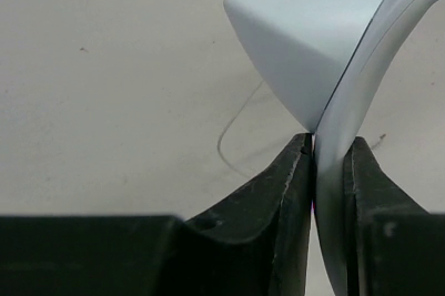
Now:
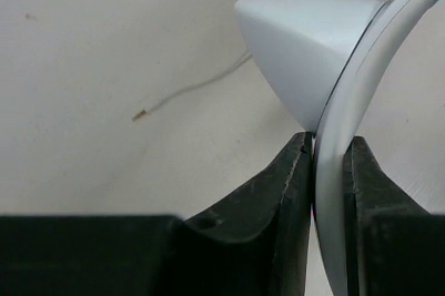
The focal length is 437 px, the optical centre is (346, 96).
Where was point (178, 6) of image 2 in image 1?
[207, 62]
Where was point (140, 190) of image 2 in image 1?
[110, 203]
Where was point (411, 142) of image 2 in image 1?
hidden
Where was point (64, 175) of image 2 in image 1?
[50, 170]
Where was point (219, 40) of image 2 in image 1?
[231, 98]
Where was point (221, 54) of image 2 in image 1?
[229, 110]
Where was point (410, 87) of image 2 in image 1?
hidden
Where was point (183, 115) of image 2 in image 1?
[176, 150]
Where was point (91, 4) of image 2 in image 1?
[137, 43]
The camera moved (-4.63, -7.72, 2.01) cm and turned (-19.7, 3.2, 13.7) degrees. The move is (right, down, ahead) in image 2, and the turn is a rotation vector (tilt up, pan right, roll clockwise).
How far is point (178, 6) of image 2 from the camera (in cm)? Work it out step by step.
In image 1: (207, 62)
Lens distortion: small
Corrected for the turn = (207, 62) rotated by (19.7, -3.2, -13.7) degrees = (144, -58)
Parallax in y = -58 - 6 = -64 px
Pixels from centre = -58 - 96 = -154 px
Depth = (focal length * move down - pixels from centre * move ahead) / parallax = (437 * (-7.72) - (-154) * 2.01) / (-64) = (-3373.64 - (-309.54)) / (-64) = -3064.1 / (-64) = 47.9 cm
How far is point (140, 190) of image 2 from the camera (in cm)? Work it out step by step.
In image 1: (110, 203)
Lens distortion: small
Corrected for the turn = (110, 203) rotated by (19.7, -3.2, -13.7) degrees = (103, 108)
Parallax in y = 108 - 190 = -82 px
Pixels from centre = 108 - 96 = 12 px
Depth = (focal length * move down - pixels from centre * move ahead) / parallax = (437 * (-7.72) - 12 * 2.01) / (-82) = (-3373.64 - 24.12) / (-82) = -3397.76 / (-82) = 41.4 cm
